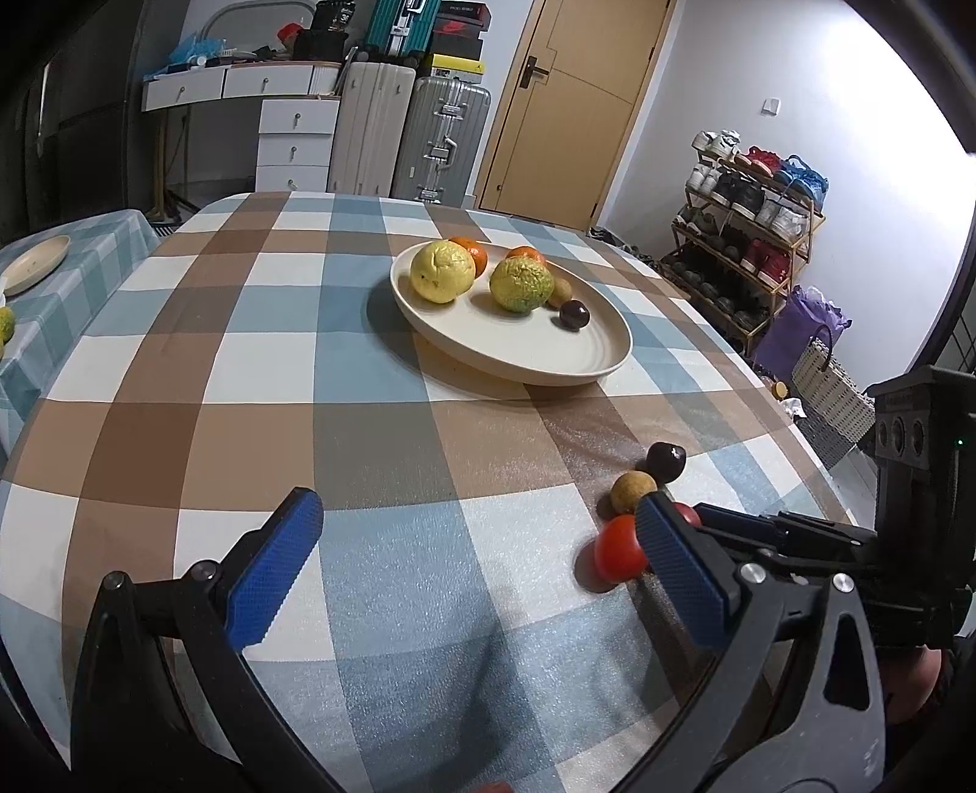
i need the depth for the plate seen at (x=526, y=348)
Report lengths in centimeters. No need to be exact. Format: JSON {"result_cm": 27}
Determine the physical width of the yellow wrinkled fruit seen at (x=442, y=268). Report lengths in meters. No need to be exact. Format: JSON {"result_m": 0.05}
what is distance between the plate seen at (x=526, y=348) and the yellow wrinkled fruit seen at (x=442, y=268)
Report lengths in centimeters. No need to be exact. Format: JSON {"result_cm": 8}
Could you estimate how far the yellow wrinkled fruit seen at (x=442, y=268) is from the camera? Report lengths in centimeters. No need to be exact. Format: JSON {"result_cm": 26}
